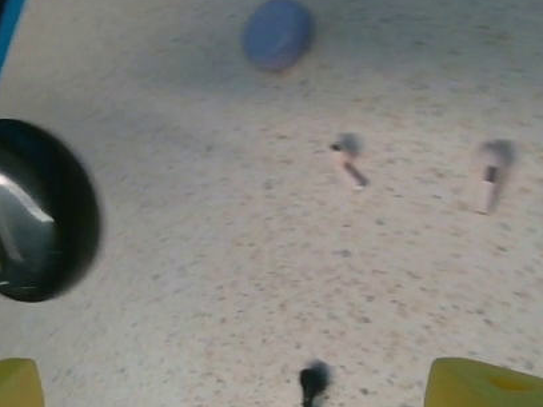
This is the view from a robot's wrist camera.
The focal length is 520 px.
### How big is the sideways gap from the hand to the lavender case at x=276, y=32, and which way? I need it in mm.
right by 32 mm

### What vertical offset, in the gripper frame, lies between the lavender case and the gripper's approach axis? I need it in mm.
up by 13 mm

### Is the lavender case beyond where the jaws end up after a 120 mm advance along their pointing direction?
yes

